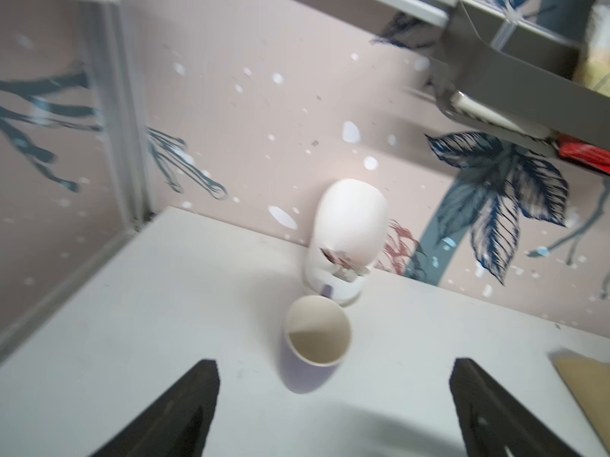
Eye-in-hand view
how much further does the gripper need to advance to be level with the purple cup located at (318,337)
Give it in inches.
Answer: 7.1
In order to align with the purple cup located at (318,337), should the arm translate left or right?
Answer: left
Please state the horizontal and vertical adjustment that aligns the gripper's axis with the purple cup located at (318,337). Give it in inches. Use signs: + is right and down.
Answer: (-1.0, 7.7)
